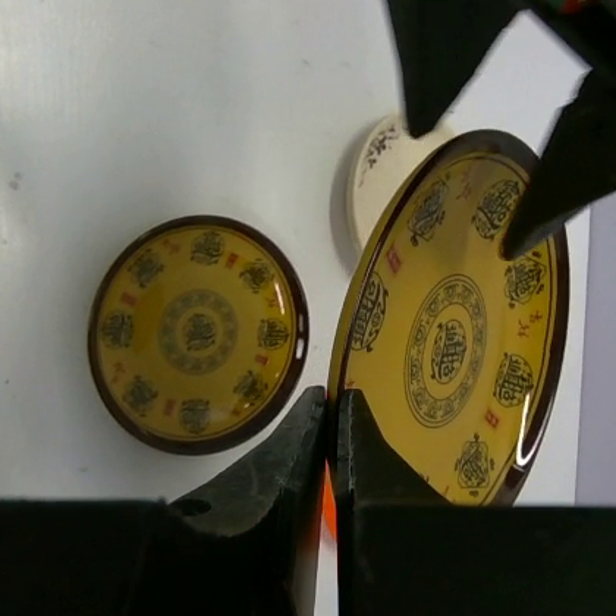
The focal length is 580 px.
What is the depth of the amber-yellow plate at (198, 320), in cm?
36.1
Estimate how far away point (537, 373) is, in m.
0.25
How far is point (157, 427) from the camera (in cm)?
34.7
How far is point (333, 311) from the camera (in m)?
0.44
